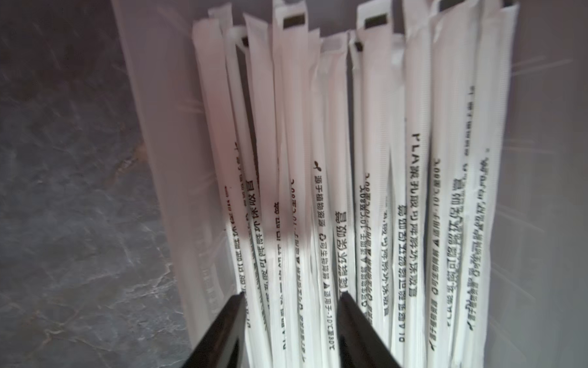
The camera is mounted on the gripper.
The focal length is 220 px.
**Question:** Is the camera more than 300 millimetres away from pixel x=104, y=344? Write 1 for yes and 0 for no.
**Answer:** 0

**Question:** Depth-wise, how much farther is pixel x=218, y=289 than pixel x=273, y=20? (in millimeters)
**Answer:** 47 millimetres

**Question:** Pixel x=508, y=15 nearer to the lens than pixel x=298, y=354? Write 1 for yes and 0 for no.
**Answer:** 1

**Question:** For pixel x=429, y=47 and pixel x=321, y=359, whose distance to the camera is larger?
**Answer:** pixel x=321, y=359

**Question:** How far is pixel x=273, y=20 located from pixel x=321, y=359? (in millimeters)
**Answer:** 193 millimetres

